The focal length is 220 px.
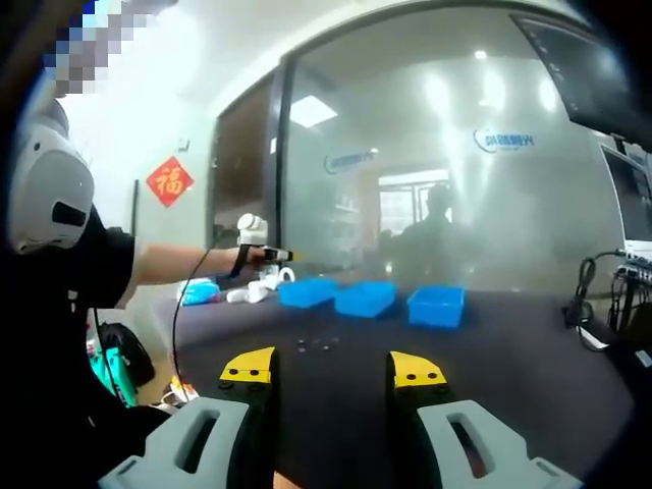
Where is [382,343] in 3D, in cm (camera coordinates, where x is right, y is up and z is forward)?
(7.7, -15.8, 33.9)

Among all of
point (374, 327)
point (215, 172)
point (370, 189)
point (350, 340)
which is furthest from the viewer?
point (215, 172)

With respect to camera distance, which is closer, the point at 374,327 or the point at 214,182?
the point at 374,327

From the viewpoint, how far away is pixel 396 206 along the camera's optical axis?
2.497 feet

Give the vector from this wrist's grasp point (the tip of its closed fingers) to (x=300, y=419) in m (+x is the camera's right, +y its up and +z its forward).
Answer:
(-0.049, -0.112, 0.037)

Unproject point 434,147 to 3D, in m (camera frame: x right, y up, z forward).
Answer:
(0.349, 0.375, 0.659)

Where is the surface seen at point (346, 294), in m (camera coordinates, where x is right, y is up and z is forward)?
(0.023, -0.104, 0.507)

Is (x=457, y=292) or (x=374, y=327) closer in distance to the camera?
(x=374, y=327)

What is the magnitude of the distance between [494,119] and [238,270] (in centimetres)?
94.3

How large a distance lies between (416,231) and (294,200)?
1.997ft

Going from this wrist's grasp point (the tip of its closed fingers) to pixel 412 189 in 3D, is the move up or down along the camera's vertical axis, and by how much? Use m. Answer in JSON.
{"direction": "up", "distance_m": 0.276}

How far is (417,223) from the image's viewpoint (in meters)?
0.725

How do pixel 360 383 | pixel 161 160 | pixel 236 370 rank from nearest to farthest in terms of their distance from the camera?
1. pixel 236 370
2. pixel 360 383
3. pixel 161 160

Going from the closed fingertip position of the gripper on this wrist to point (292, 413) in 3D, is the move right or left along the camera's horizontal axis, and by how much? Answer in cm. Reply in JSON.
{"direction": "left", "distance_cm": 5.7}

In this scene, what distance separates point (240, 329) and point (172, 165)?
1.726 m

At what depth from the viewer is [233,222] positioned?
1.503 m

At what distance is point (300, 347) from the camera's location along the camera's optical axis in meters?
0.333

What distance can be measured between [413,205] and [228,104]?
186.0 centimetres

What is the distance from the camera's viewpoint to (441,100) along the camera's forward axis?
1.999ft

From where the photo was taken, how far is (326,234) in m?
0.945

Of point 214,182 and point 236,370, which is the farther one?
point 214,182

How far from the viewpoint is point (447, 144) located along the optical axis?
62.9 cm

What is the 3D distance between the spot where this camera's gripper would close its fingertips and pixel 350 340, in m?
0.255

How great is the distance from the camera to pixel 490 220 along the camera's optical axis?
0.579 metres

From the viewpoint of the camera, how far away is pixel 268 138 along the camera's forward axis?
107.0 centimetres

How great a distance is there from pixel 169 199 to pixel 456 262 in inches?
76.86

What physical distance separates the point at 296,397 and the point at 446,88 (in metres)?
1.014
